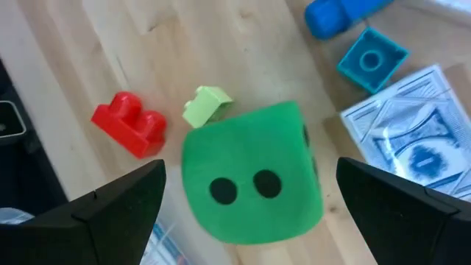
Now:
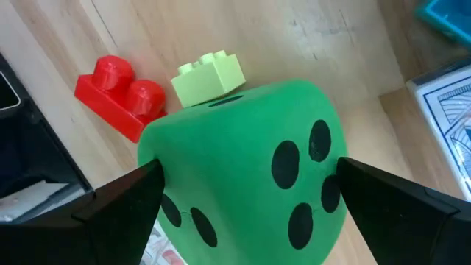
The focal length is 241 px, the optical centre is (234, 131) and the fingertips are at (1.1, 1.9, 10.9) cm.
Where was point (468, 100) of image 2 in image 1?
[369, 119]
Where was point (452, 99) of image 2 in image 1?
[361, 118]
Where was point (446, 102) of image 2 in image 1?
[358, 121]
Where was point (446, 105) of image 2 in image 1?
[358, 122]
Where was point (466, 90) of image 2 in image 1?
[367, 113]
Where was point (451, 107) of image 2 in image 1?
[361, 124]
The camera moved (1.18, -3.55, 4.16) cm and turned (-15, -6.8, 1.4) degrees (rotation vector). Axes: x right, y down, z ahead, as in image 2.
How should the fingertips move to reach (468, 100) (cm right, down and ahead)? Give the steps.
In image 1: (369, 119)
Lens distortion: small
Corrected for the turn = (369, 119) rotated by (15, 6.8, -1.4) degrees = (417, 45)
Disparity in y = 45 - 100 = -55 px
Pixels from centre = 45 - 131 = -86 px
Depth = (focal length * move down - pixels from centre * move ahead) / disparity = (241 * (-3.55) - (-86) * 4.16) / (-55) = (-855.55 - (-357.76)) / (-55) = -497.79 / (-55) = 9.1 cm
Right of the camera = (x - centre x) * depth / focal length = (468 - 234) * 9.1 / 241 = 8.8 cm
Down from the camera = (y - centre y) * depth / focal length = (100 - 131) * 9.1 / 241 = -1.2 cm
Offset = (right, down, depth) - fingertips = (8.8, -1.2, 9.1) - (1.1, 1.9, 10.9) = (7.7, -3.1, -1.8) cm
Would the fingertips close on that exact spot? no
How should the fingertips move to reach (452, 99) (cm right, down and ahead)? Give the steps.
In image 1: (361, 118)
Lens distortion: small
Corrected for the turn = (361, 118) rotated by (15, 6.8, -1.4) degrees = (408, 45)
Disparity in y = 45 - 99 = -54 px
Pixels from centre = 45 - 131 = -86 px
Depth = (focal length * move down - pixels from centre * move ahead) / disparity = (241 * (-3.55) - (-86) * 4.16) / (-54) = (-855.55 - (-357.76)) / (-54) = -497.79 / (-54) = 9.2 cm
Right of the camera ≈ 8.5 cm
Down from the camera ≈ -1.2 cm
Offset = (right, down, depth) - fingertips = (8.5, -1.2, 9.2) - (1.1, 1.9, 10.9) = (7.4, -3.1, -1.7) cm
Would the fingertips close on that exact spot? no
